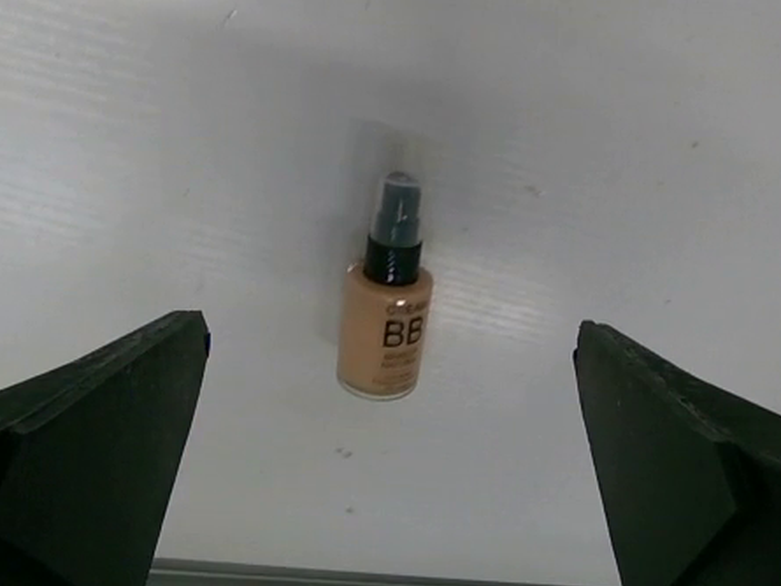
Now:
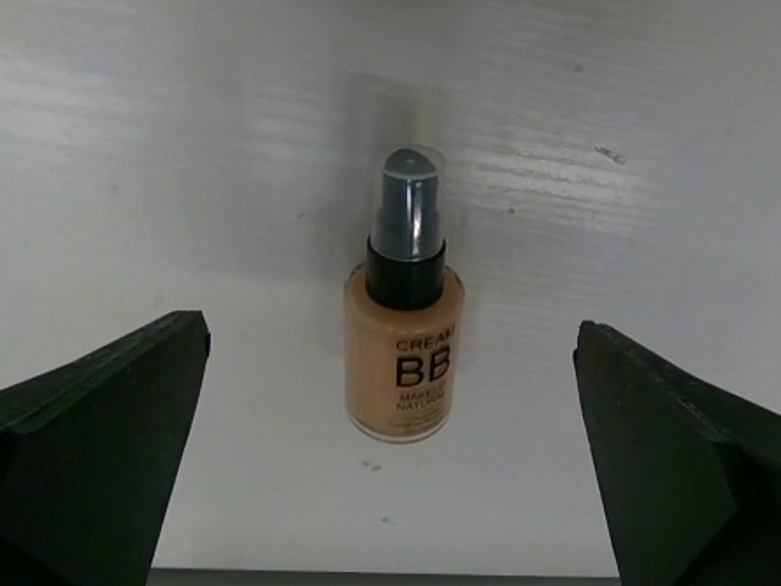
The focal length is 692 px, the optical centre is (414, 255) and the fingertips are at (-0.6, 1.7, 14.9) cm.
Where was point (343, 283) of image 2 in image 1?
[339, 274]
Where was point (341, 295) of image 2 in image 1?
[337, 283]
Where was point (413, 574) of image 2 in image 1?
[367, 578]
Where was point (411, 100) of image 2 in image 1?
[399, 143]
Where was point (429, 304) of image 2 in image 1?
[409, 283]
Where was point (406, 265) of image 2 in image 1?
[396, 250]
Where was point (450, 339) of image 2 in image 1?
[423, 311]
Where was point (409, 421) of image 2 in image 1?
[389, 380]
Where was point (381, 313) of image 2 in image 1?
[374, 286]
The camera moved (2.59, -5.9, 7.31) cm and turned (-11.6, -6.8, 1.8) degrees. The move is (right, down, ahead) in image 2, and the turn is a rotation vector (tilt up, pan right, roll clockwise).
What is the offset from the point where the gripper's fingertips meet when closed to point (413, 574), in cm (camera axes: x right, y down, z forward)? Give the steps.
In image 1: (367, 578)
Lens distortion: small
Corrected for the turn = (367, 578) rotated by (11.6, 6.8, -1.8) degrees = (457, 420)
Disparity in y = 420 - 574 = -154 px
Pixels from centre = 420 - 255 = 165 px
Depth = (focal length * move down - pixels from centre * move ahead) / disparity = (692 * (-5.9) - 165 * 7.31) / (-154) = (-4082.8 - 1206.15) / (-154) = -5288.95 / (-154) = 34.3 cm
Right of the camera ≈ 0.0 cm
Down from the camera ≈ 16.0 cm
Offset = (right, down, depth) - fingertips = (0.0, 16.0, 34.3) - (-0.6, 1.7, 14.9) = (0.6, 14.3, 19.4) cm
Would the fingertips close on that exact spot? no
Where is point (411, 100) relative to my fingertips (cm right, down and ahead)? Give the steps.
In image 1: (399, 143)
Lens distortion: small
Corrected for the turn = (399, 143) rotated by (11.6, 6.8, -1.8) degrees = (477, -10)
Disparity in y = -10 - 100 = -110 px
Pixels from centre = -10 - 255 = -265 px
Depth = (focal length * move down - pixels from centre * move ahead) / disparity = (692 * (-5.9) - (-265) * 7.31) / (-110) = (-4082.8 - (-1937.15)) / (-110) = -2145.65 / (-110) = 19.5 cm
Right of the camera = (x - centre x) * depth / focal length = (411 - 414) * 19.5 / 692 = -0.1 cm
Down from the camera = (y - centre y) * depth / focal length = (100 - 255) * 19.5 / 692 = -4.4 cm
Offset = (right, down, depth) - fingertips = (-0.1, -4.4, 19.5) - (-0.6, 1.7, 14.9) = (0.5, -6.1, 4.6) cm
Would the fingertips close on that exact spot? no
